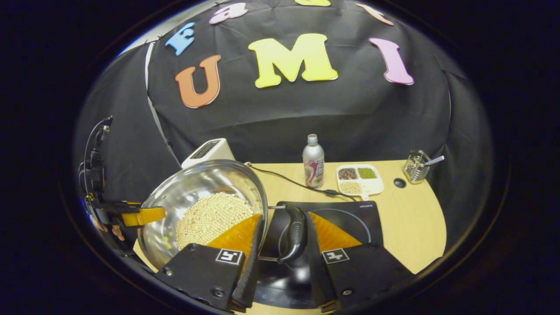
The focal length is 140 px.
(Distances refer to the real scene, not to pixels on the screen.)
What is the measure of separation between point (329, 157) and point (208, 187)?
0.596 m

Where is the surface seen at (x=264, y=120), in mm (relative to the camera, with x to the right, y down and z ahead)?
(-79, -216, 643)

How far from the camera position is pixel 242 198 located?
252mm

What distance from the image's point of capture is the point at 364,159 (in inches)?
26.11

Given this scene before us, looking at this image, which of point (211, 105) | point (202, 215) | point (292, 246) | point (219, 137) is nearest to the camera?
point (292, 246)

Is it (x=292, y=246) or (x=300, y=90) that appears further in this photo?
(x=300, y=90)

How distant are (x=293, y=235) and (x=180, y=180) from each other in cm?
28.9

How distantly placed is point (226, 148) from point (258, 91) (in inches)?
12.75

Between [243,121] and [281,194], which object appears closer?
[281,194]

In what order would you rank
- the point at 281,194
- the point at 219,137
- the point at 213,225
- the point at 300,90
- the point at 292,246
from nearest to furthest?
the point at 292,246 → the point at 213,225 → the point at 281,194 → the point at 300,90 → the point at 219,137

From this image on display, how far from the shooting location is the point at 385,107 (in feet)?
1.549

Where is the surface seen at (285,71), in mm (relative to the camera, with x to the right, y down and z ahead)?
(14, -436, 496)

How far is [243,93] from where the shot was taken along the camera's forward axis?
0.572 meters

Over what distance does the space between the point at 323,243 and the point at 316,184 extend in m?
0.390

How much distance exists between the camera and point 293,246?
0.347 feet

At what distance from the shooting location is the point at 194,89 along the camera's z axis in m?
0.555

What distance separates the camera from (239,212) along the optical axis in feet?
0.751

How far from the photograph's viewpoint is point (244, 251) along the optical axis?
74 millimetres

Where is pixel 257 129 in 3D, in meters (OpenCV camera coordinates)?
(-0.116, -0.172, 0.672)

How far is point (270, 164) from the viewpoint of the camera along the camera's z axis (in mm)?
653

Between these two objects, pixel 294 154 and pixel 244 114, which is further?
pixel 294 154

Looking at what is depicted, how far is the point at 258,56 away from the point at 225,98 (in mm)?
281

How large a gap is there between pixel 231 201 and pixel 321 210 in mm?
221
